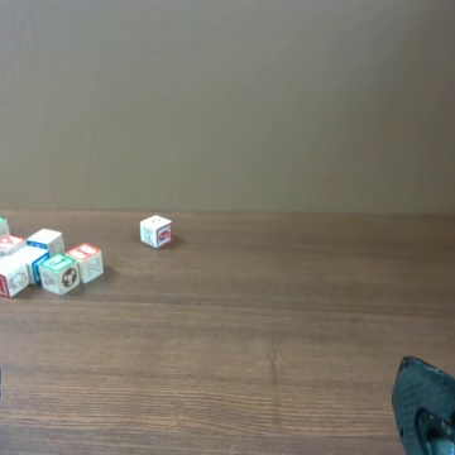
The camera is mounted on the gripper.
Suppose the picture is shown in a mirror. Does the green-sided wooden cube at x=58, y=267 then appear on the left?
no
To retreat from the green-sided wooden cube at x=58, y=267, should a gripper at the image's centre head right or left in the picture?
right
